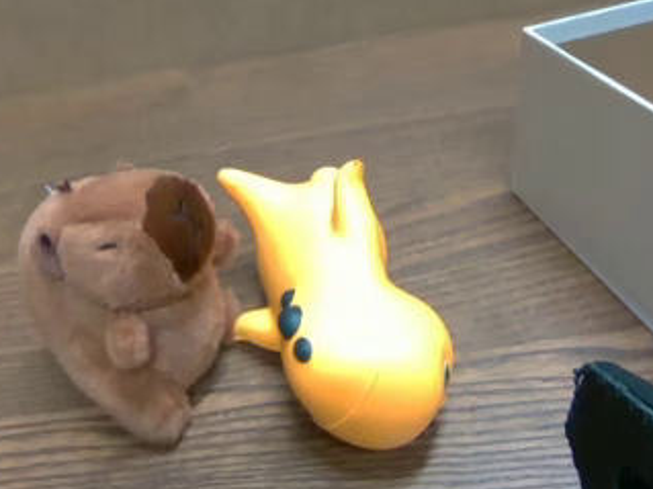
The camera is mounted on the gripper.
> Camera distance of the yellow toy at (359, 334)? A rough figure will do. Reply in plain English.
It's about 24 cm away.
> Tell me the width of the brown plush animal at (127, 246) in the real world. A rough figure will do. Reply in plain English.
It's about 10 cm across.
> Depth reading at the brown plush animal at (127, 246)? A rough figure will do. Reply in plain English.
Roughly 25 cm.
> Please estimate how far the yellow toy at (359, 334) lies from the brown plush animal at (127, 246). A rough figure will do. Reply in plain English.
About 9 cm.
